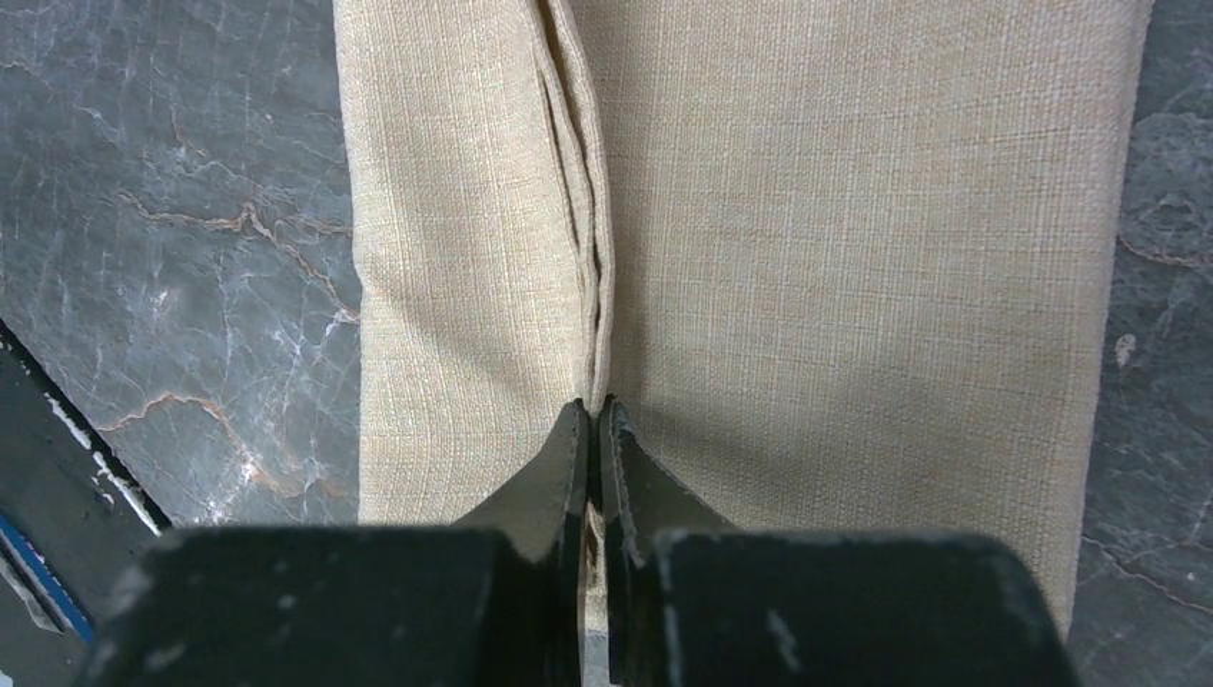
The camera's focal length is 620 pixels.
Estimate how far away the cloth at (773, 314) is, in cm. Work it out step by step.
Real size ≈ 16.2 cm
Endpoints: (364, 314), (1105, 314)
Apparent size = 1105 − 364 = 741 px
Distance from the camera = focal length × real size / apparent size = 620 × 16.2 / 741 = 13.6 cm
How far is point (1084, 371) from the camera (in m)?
0.114
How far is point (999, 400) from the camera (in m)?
0.117
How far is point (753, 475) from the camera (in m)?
0.138
